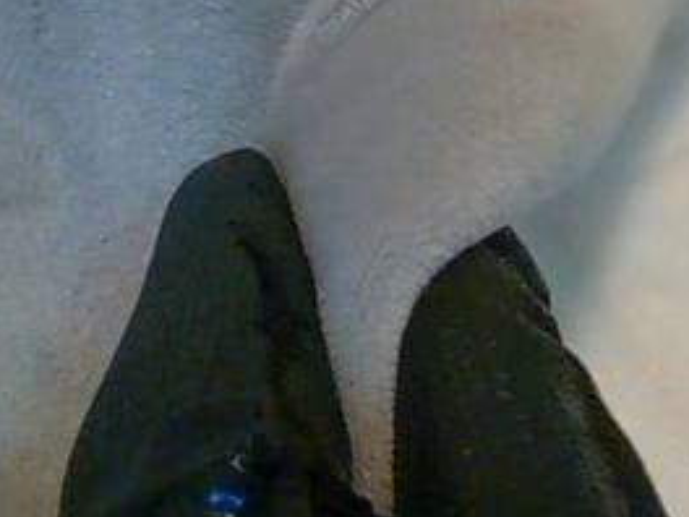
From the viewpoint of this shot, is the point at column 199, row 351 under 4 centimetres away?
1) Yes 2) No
2
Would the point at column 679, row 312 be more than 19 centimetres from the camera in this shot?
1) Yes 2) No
1
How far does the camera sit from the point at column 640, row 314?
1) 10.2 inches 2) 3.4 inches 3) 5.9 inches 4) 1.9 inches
1
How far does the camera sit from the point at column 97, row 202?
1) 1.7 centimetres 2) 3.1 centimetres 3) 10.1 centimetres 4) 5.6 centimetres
3
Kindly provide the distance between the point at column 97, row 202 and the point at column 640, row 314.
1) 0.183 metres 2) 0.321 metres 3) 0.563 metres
1
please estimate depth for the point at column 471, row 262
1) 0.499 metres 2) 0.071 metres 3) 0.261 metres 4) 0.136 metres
2
